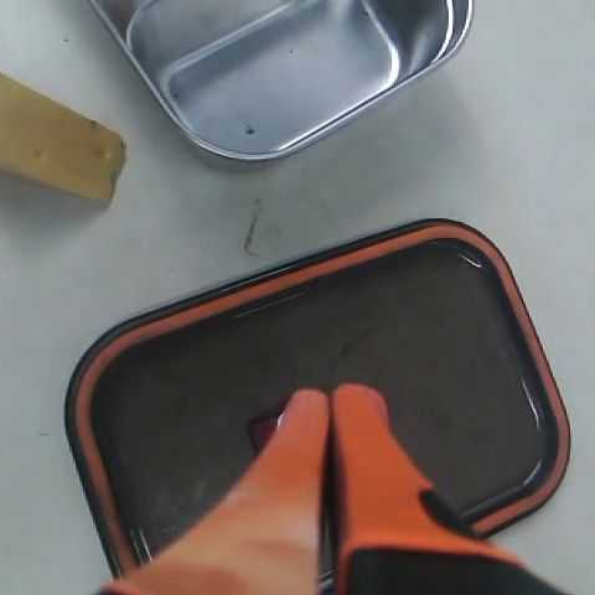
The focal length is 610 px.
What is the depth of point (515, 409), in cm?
31.2
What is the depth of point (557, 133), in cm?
34.3
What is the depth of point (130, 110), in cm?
29.4
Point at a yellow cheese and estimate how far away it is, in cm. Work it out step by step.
Location: (9, 129)
Endpoints: (23, 177), (55, 103)
Size in the image = √((55 - 23)² + (177 - 103)²) = 81 px
True size ≈ 3.6 cm
Depth = focal length · true size / size in the image = 610 · 3.6 / 81 = 27.1 cm
